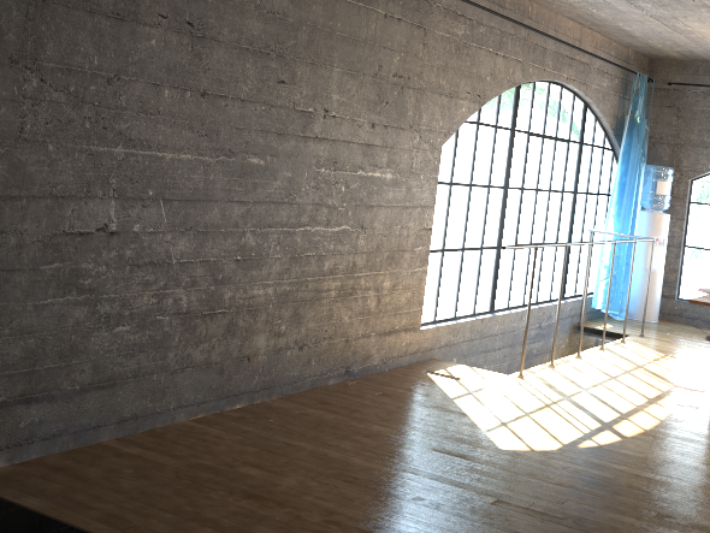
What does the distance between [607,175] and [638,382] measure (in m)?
21.0

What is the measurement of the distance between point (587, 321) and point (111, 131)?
249 inches

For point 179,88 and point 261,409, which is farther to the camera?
point 261,409

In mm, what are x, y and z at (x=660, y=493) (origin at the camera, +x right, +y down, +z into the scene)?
(1295, 957, 4626)

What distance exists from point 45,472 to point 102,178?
1.11 meters

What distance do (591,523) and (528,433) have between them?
1.25m

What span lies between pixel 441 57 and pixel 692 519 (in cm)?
322

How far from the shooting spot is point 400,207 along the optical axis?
6.30m

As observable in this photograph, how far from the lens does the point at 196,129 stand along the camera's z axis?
4594 mm

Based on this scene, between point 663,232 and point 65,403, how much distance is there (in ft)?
23.4

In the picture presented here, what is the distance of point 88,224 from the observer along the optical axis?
4.14 metres

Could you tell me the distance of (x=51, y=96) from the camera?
386cm

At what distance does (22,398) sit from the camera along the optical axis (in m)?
4.02

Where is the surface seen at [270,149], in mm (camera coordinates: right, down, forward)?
(-408, -562, 5086)

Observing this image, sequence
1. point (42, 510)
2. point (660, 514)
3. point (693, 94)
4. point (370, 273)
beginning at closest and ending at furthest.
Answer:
point (42, 510) → point (660, 514) → point (370, 273) → point (693, 94)

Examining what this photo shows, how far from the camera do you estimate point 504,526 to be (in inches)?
157

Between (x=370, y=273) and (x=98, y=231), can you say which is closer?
(x=98, y=231)

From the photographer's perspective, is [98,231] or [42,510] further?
[98,231]

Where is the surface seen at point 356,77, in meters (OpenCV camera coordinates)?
(0.01, -1.02, 5.65)

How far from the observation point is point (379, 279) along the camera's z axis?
622 centimetres

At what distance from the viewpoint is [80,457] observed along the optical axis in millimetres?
4192

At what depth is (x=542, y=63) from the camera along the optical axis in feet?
25.9

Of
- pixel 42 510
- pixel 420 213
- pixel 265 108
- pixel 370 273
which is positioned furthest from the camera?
pixel 420 213
